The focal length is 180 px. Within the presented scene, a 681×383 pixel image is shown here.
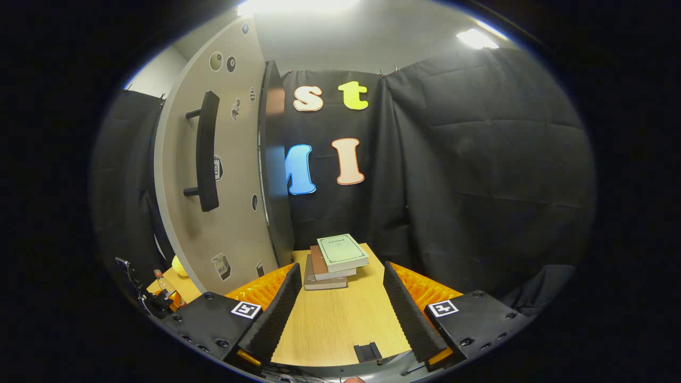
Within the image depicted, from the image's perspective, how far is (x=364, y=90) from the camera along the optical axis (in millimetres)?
941

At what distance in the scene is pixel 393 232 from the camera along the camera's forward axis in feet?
3.381

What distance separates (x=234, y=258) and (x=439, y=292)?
0.281 meters

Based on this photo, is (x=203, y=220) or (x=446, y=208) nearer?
(x=203, y=220)

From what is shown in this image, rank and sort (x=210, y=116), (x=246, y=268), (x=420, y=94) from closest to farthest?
(x=210, y=116) → (x=246, y=268) → (x=420, y=94)

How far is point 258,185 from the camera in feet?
1.300

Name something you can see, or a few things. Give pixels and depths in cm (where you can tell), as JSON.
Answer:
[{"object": "small black clip", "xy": [367, 352]}, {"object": "door", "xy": [233, 175], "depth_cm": 25.5}]

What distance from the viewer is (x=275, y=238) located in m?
0.448

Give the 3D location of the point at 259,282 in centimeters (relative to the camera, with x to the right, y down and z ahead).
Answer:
(-6.3, 7.6, 10.2)

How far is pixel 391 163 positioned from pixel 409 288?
95.8 cm

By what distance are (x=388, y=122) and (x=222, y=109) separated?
98.2cm

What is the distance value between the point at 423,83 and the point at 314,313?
1.322 m

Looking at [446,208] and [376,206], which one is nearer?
[446,208]

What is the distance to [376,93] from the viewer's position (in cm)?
95.6

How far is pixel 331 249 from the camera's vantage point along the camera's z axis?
2.286 feet

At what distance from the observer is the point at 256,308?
0.209 ft

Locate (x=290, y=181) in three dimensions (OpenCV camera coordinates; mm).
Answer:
(-279, -84, 883)

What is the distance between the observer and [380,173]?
3.225ft
